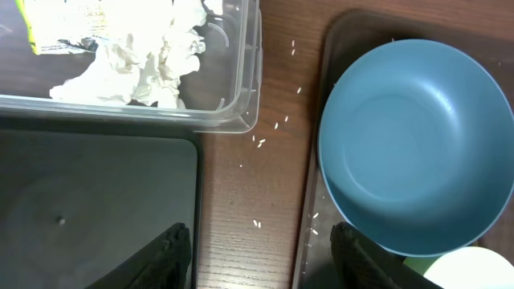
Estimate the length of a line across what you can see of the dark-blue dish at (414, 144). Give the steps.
Actual size: about 20.2 cm
Edge pixels: (416, 40), (416, 256)
Apparent size = 256 - 40 = 216 px
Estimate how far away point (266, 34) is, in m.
0.279
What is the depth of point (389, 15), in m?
0.294
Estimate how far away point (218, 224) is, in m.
0.263
